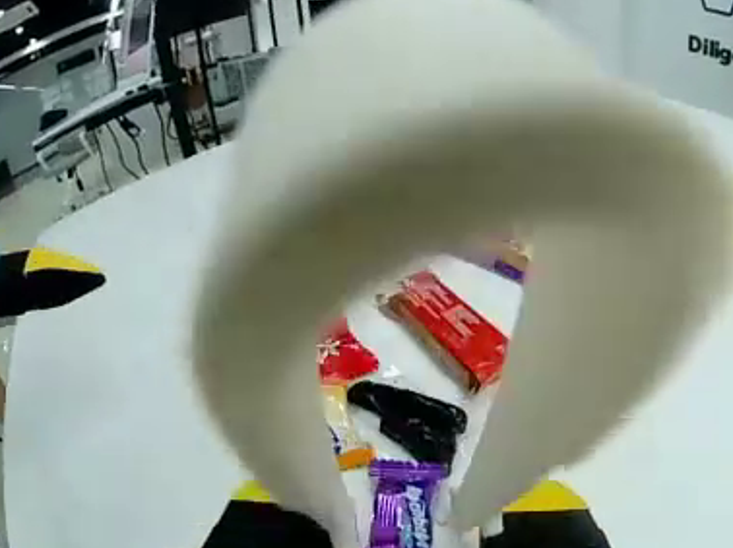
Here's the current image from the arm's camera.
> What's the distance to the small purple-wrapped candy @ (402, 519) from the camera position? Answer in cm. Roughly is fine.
12 centimeters
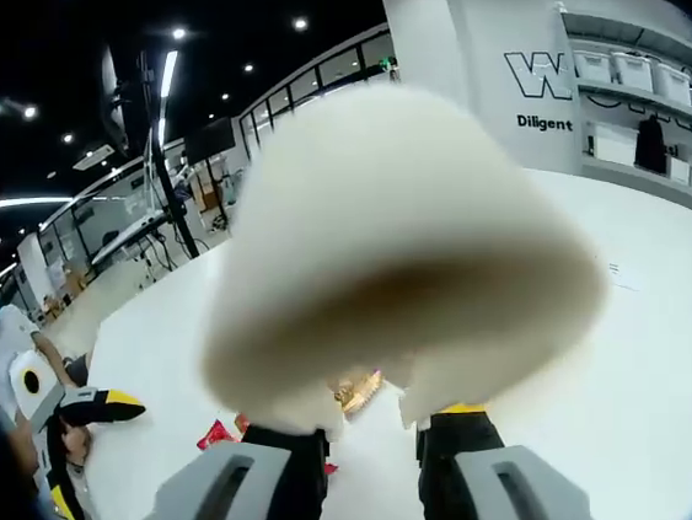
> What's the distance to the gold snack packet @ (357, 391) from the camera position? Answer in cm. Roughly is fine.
16 centimeters
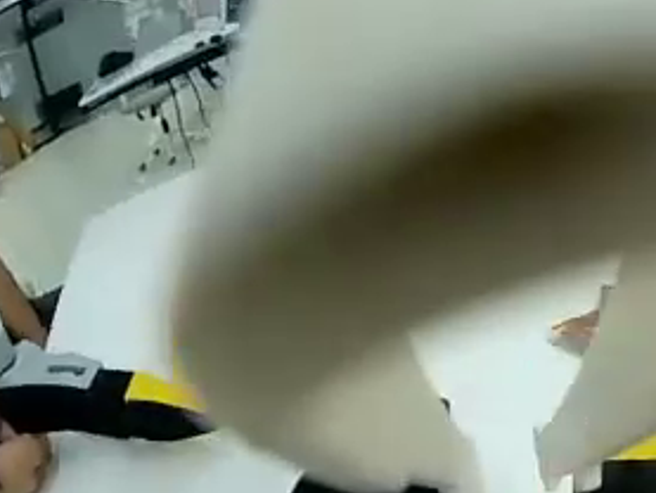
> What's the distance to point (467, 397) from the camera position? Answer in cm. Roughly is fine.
21 centimeters
